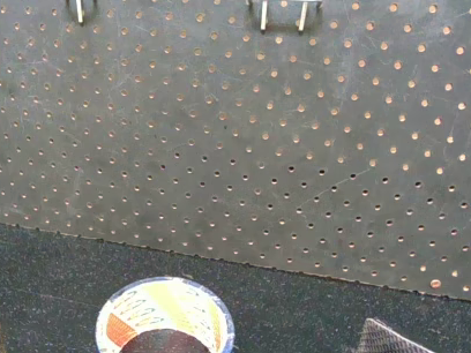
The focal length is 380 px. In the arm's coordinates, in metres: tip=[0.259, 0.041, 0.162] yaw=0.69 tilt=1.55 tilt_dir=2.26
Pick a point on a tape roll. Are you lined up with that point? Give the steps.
Tape roll: at (164, 348)
Spot straight below the gripper: below the picture
Gap right in the picture ≈ -0.011 m
Gap up in the picture ≈ 0.126 m
Picture right, in the arm's axes = (cos(yaw), sin(yaw)) = (cos(0.69), sin(0.69)) = (0.771, 0.637)
Picture up, in the arm's axes = (-sin(yaw), cos(yaw)) = (-0.637, 0.771)
Move = gap right × picture right + gap up × picture up = -0.011 × (0.771, 0.637) + 0.126 × (-0.637, 0.771) = (-0.089, 0.090) m
New position = tip + move = (0.259, 0.041) + (-0.089, 0.090) = (0.170, 0.131) m
Distance to move = √((-0.089)² + 0.090²) = 0.127 m
Lined up (within 0.02 m)? 0.127 ≥ 0.02, so no
